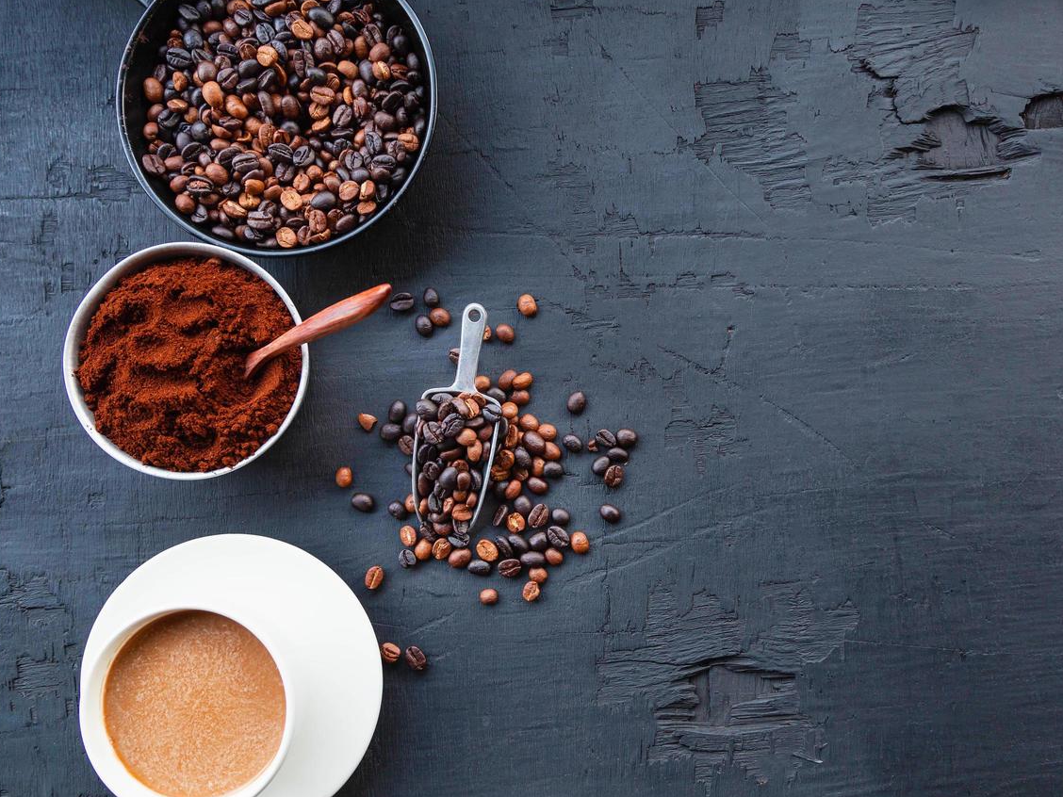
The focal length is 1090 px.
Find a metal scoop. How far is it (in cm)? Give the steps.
Position in the image: (452, 391)
Endpoints: (436, 529), (478, 305)
Apparent size = √((478 − 436)² + (529 − 305)²) = 228 px
True size ≈ 11.9 cm
Distance = focal length × true size ÷ apparent size = 1090 × 11.9 ÷ 228 = 56.9 cm
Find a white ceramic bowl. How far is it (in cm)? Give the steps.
Position in the image: (96, 300)
Endpoints: (116, 459), (210, 245)
Apparent size = √((210 − 116)² + (459 − 245)²) = 234 px
True size ≈ 11.5 cm
Distance = focal length × true size ÷ apparent size = 1090 × 11.5 ÷ 234 = 53.6 cm
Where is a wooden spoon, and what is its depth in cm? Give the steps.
Position in the image: (321, 324)
Endpoints: (243, 370), (390, 288)
Apparent size = √((390 − 243)² + (370 − 288)²) = 168 px
True size ≈ 8.2 cm
Distance = focal length × true size ÷ apparent size = 1090 × 8.2 ÷ 168 = 53.2 cm
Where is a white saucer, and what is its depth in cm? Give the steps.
Position in the image: (302, 640)
Endpoints: (195, 540), (355, 767)
Apparent size = √((355 − 195)² + (767 − 540)²) = 278 px
True size ≈ 13.7 cm
Distance = focal length × true size ÷ apparent size = 1090 × 13.7 ÷ 278 = 53.7 cm
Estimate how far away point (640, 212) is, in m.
0.60
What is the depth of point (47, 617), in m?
0.58
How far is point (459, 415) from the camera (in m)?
0.56
